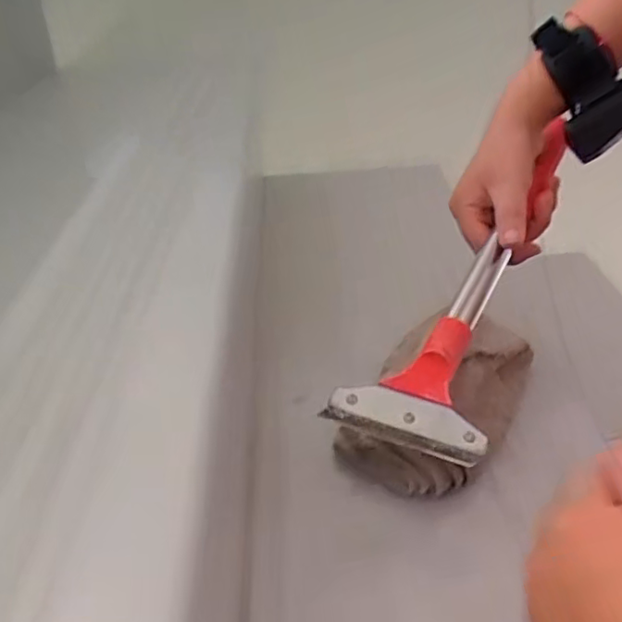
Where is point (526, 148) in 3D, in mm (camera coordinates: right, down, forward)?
(155, -117, 445)

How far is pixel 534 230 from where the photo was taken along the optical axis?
0.470 meters

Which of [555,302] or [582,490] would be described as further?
[555,302]

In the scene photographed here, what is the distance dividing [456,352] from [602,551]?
0.192 m

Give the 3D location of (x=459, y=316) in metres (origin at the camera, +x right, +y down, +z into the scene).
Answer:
(0.100, 0.003, 0.417)

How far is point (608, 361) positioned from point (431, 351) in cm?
27.8

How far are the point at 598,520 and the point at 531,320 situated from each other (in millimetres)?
366

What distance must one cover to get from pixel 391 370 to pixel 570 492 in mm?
231

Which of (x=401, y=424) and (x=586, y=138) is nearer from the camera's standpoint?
(x=401, y=424)

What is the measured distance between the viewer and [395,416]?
0.376 m

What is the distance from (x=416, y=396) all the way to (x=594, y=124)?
0.823 ft

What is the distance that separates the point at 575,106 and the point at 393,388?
10.09 inches

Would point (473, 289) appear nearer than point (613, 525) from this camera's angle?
No

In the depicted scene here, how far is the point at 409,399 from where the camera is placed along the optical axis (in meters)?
0.384

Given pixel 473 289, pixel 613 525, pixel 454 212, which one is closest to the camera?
pixel 613 525

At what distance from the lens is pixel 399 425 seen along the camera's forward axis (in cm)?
37.2

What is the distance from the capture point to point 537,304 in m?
0.563

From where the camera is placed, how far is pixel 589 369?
587 mm

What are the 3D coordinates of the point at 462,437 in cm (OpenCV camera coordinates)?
(9.0, 7.5, 36.5)

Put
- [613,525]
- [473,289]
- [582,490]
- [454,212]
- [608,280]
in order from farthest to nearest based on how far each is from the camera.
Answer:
1. [608,280]
2. [454,212]
3. [473,289]
4. [582,490]
5. [613,525]

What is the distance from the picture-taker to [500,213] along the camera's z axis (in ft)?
1.471

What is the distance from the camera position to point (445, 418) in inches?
14.77

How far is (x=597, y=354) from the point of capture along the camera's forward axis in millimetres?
584
